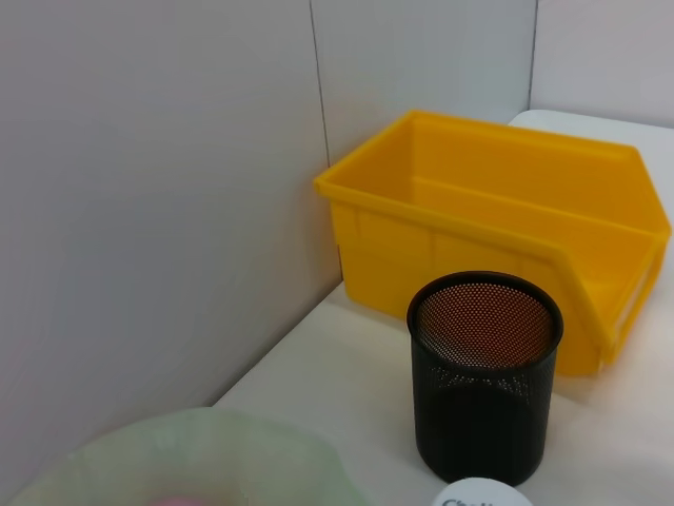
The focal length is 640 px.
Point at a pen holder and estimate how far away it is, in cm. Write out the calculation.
Pixel: (484, 374)
Opposite edges: (412, 373), (552, 382)
Apparent size = √((552 - 412)² + (382 - 373)²) = 140 px
Actual size ≈ 7.4 cm
Depth = focal length · actual size / apparent size = 640 · 7.4 / 140 = 33.8 cm
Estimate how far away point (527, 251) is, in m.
0.381
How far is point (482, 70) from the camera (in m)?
0.685
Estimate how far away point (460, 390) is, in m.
0.332
